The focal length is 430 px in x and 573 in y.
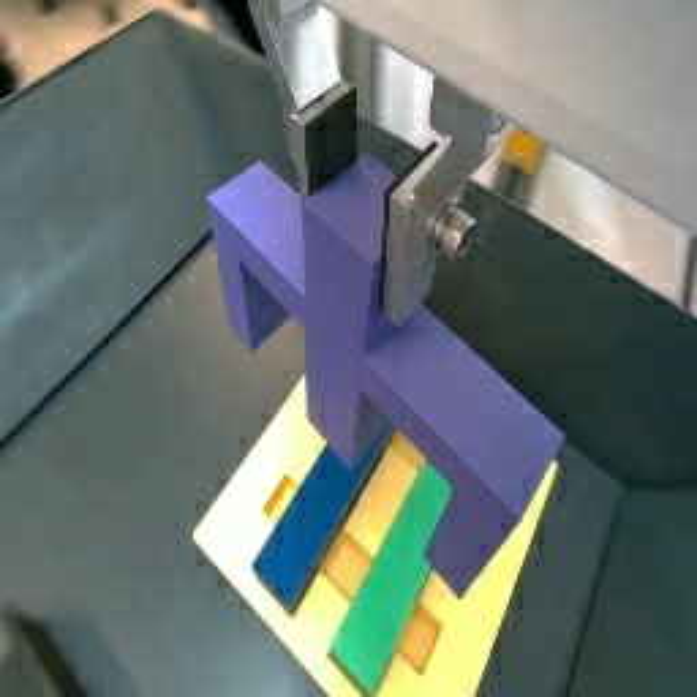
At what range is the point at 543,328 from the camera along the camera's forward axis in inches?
16.39

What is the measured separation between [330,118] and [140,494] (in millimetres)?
385

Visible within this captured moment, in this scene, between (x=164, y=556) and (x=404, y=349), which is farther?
(x=164, y=556)

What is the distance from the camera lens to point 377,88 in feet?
1.77

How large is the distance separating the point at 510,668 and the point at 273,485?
234 mm

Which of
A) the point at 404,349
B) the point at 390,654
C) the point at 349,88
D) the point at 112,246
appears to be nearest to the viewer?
the point at 349,88

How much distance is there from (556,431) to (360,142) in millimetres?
354

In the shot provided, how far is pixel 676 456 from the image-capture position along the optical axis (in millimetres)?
382

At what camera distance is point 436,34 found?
7.3cm

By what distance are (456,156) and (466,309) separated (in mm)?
367

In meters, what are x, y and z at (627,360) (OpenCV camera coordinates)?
(0.257, 0.009, 0.378)

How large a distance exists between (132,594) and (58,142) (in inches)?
14.96

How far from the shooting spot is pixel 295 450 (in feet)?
1.26

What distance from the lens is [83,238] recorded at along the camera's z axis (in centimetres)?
48.7

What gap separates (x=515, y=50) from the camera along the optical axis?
6.5 centimetres

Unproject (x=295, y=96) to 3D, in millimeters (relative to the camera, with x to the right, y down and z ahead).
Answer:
(-14, -56, 126)

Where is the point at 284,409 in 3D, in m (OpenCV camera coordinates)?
(-0.053, 0.044, 0.402)

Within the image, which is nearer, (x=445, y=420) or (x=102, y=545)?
(x=445, y=420)

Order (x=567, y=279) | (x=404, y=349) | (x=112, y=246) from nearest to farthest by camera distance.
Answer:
(x=404, y=349)
(x=567, y=279)
(x=112, y=246)

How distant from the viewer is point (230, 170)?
58.5 centimetres

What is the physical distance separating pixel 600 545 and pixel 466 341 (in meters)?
0.20

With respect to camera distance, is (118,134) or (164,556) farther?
(118,134)

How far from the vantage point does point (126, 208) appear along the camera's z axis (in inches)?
20.25
